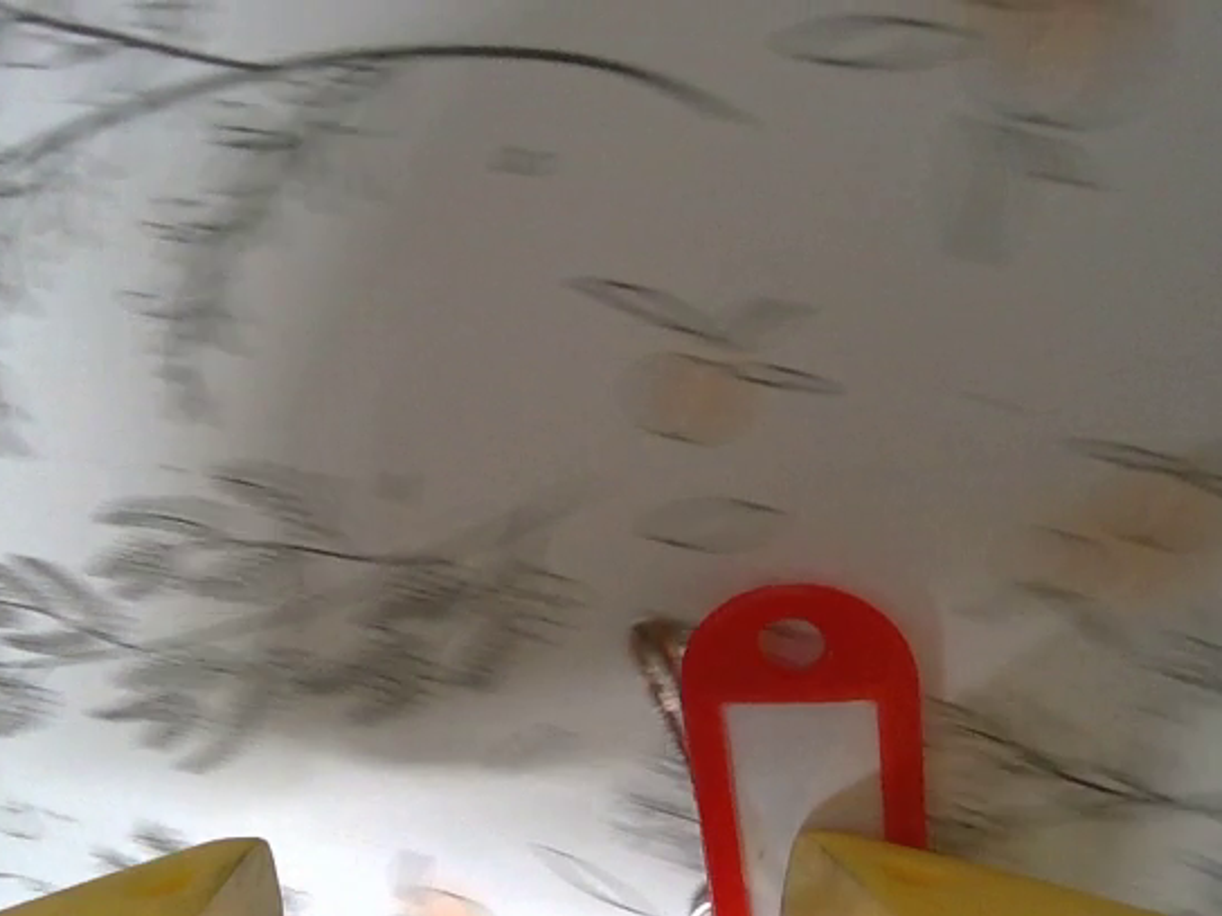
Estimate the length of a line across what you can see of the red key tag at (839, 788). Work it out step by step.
Physical size ≈ 2.3 cm
Endpoints: (696, 800), (923, 782)
Apparent size = √((923 − 696)² + (800 − 782)²) = 228 px
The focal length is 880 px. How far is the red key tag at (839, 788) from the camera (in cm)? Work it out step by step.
Depth = focal length × physical size / apparent size = 880 × 2.3 / 228 = 8.9 cm
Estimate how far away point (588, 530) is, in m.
0.088
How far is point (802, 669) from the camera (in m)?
0.086
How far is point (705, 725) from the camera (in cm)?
9.1
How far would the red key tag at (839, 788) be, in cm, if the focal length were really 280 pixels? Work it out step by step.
Depth = focal length × physical size / apparent size = 280 × 2.3 / 228 = 2.8 cm
